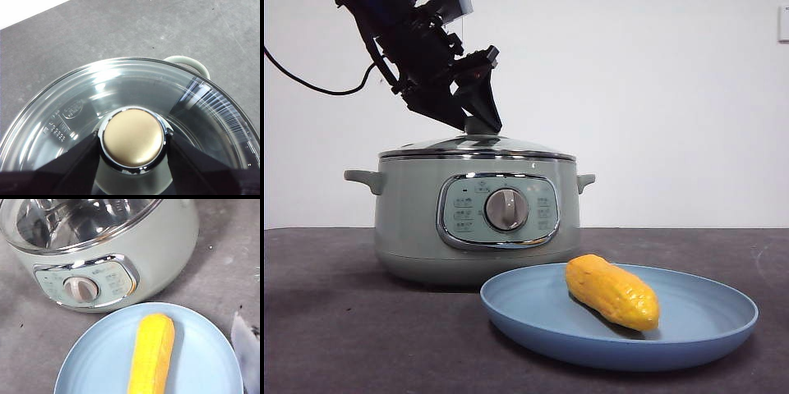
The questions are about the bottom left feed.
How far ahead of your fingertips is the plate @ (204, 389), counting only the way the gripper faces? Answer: 16.8 cm.
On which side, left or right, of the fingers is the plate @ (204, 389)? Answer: Right.
